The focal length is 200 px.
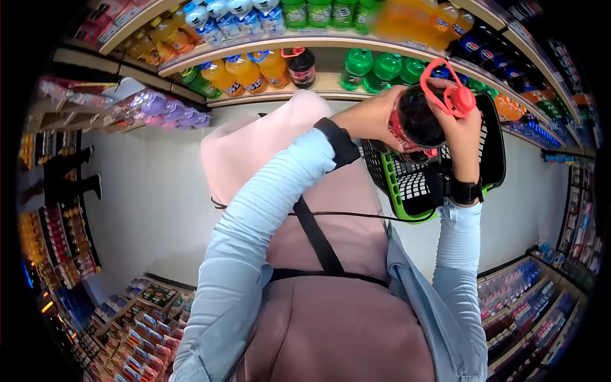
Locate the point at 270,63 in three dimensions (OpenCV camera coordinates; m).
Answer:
(-0.157, -0.484, 0.593)

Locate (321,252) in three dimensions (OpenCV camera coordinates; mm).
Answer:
(16, 106, 346)

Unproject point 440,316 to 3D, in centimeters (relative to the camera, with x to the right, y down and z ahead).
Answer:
(16.3, 15.6, 17.2)

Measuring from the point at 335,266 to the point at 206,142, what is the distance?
47.0 cm

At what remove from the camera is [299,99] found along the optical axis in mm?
474

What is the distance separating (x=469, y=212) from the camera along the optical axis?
0.219m

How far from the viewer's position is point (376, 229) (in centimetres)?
40.7

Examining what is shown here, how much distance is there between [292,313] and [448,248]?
0.275 meters

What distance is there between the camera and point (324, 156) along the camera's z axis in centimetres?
25.9

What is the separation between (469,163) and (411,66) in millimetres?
581

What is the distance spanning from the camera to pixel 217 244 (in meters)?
0.216

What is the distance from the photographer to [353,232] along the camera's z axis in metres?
0.394

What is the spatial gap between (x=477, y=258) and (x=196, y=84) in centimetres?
108.5

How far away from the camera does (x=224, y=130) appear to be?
0.511 metres

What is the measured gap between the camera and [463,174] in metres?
0.201

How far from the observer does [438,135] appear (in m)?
0.241
